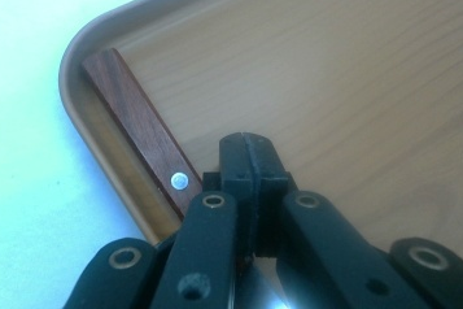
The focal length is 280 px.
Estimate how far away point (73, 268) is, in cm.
10.1
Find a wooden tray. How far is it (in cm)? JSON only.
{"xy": [348, 77], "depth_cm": 14.2}
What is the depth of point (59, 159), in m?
0.111
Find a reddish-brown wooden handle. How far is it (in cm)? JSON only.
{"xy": [117, 87], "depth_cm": 10.6}
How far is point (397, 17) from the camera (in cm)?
15.7
